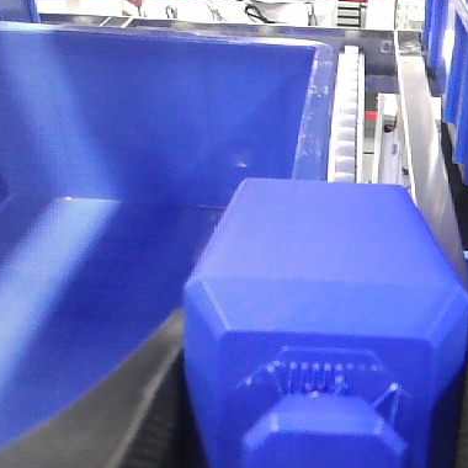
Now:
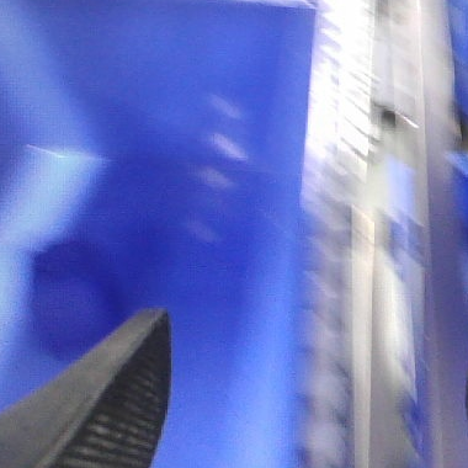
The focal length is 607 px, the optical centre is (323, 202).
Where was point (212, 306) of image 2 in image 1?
hidden
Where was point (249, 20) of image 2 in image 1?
[267, 77]
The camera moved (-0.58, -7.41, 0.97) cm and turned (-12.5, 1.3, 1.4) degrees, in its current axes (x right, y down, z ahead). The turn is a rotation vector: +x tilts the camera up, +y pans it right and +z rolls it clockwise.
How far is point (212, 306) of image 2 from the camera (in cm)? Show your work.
Same point in image 1: hidden, so can't triangulate
Depth ≈ 45.8 cm
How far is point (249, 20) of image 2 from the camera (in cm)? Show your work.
Same point in image 1: (267, 77)
Lens distortion: small
With the camera's turn undone = (267, 77) rotated by (12.5, -1.3, -1.4) degrees = (243, -69)
Parallax in y = -69 - 20 = -89 px
Pixels from centre = -69 - 202 = -271 px
Depth = (focal length · move down - pixels from centre · move ahead) / parallax = (607 · (-7.41) - (-271) · 0.97) / (-89) = (-4497.87 - (-262.87)) / (-89) = -4235 / (-89) = 47.6 cm
